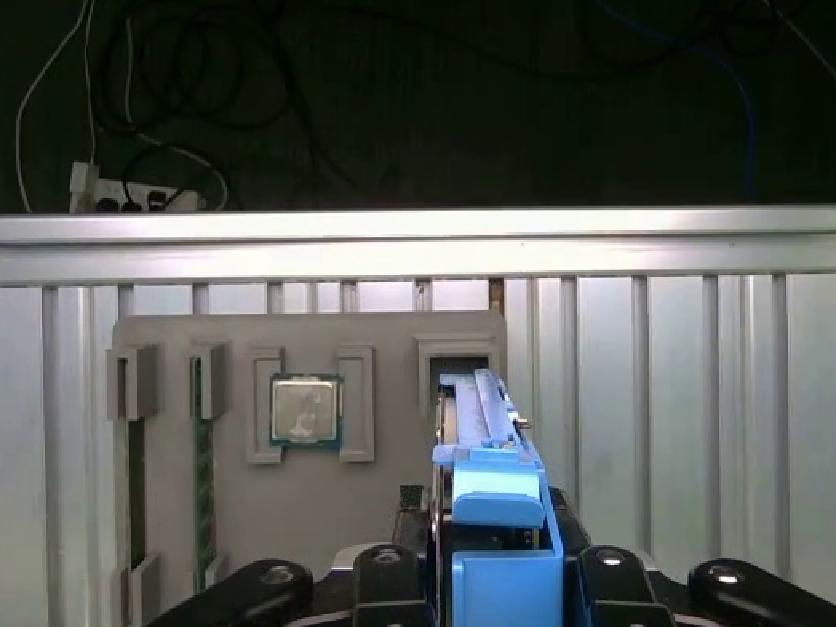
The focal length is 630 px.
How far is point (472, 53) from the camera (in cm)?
118.5
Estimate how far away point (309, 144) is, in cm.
117.4
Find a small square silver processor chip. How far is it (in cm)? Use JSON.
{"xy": [302, 402], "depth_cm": 32.0}
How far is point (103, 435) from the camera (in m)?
0.337
